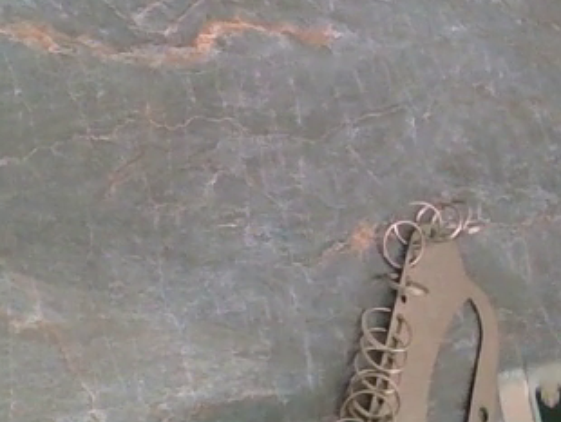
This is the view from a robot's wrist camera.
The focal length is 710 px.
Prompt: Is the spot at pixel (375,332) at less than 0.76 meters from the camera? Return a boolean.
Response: true

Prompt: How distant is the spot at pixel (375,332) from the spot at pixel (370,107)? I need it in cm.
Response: ~11.2 centimeters

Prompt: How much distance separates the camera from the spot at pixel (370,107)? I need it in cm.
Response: 35.7 centimeters from the camera.

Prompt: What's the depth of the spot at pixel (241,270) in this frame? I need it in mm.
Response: I'd say 284 millimeters.

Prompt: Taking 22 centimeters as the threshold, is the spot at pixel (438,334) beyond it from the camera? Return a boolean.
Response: true

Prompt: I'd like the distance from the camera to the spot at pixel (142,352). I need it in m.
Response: The camera is 0.248 meters from the spot at pixel (142,352).

